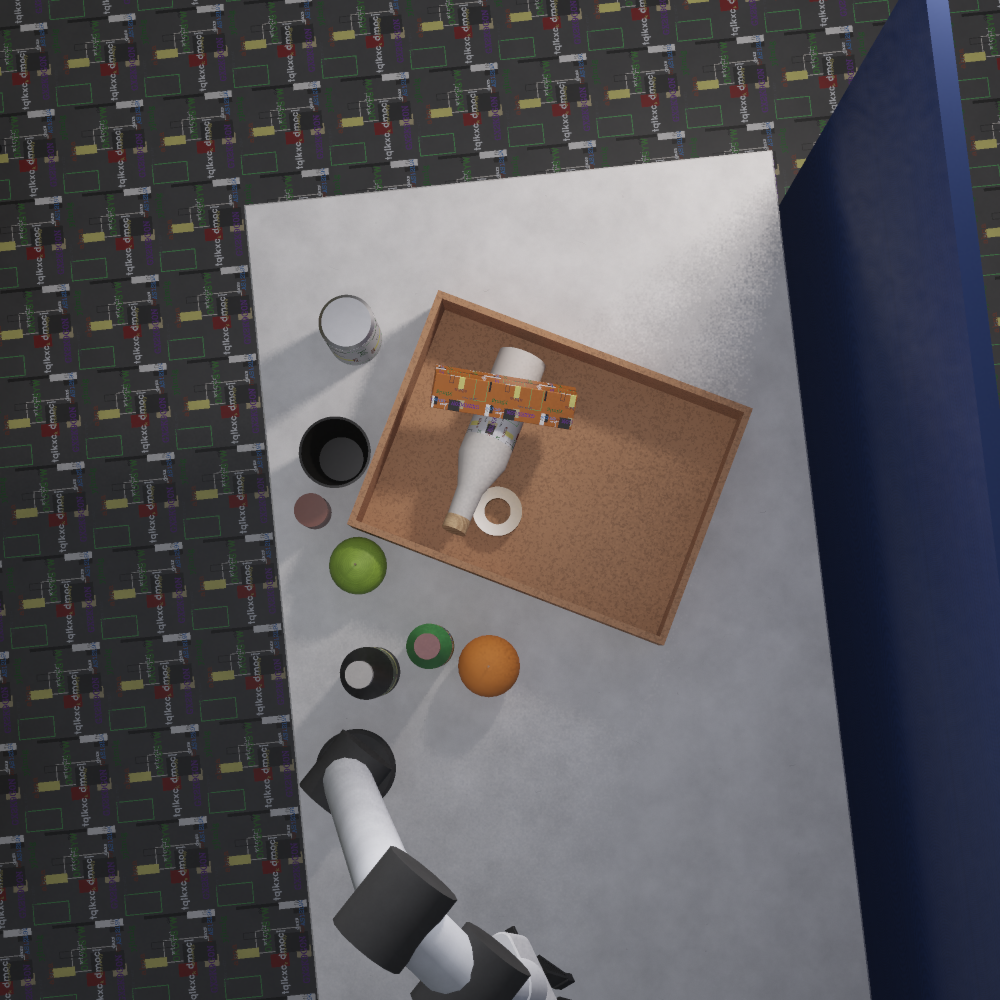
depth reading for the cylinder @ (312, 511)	7 ft
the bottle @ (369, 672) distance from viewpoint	6 ft
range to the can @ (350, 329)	7 ft
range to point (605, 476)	7 ft
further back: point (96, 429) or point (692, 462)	Point (96, 429)
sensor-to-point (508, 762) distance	7 ft
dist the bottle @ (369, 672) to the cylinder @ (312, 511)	1 ft
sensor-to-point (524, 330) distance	7 ft
